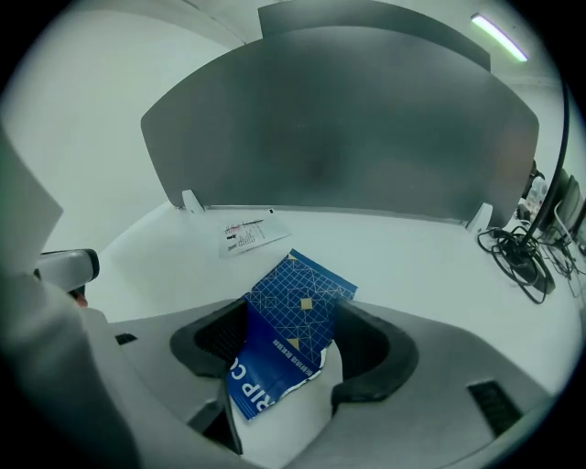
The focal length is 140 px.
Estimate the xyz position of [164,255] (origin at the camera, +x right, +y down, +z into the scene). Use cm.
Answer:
(-20.4, 3.8, 17.3)

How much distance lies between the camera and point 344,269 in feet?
0.426

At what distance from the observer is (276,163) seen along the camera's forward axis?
180 millimetres

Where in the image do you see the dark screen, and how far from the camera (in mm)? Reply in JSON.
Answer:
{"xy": [348, 119], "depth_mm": 124}

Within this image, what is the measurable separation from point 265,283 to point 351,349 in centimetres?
8.4

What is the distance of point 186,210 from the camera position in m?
0.304

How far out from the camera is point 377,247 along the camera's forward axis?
0.482 ft

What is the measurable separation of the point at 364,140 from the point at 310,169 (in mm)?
76

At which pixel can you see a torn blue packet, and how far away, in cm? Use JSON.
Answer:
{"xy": [298, 297], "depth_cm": 10.5}

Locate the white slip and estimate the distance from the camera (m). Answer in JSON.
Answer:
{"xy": [245, 236], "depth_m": 0.184}

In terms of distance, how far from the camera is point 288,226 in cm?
19.6

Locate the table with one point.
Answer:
(431, 265)

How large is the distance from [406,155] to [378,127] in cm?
4.9

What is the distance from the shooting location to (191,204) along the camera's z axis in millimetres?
259

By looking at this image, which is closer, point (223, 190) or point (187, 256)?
point (187, 256)

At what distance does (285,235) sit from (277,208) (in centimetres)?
7.4

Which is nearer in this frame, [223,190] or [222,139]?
[222,139]

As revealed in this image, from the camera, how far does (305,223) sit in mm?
198

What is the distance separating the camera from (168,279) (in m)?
0.135

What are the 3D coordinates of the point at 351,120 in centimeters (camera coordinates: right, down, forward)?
(6.7, -12.5, 12.4)

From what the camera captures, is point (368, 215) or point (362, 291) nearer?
point (362, 291)
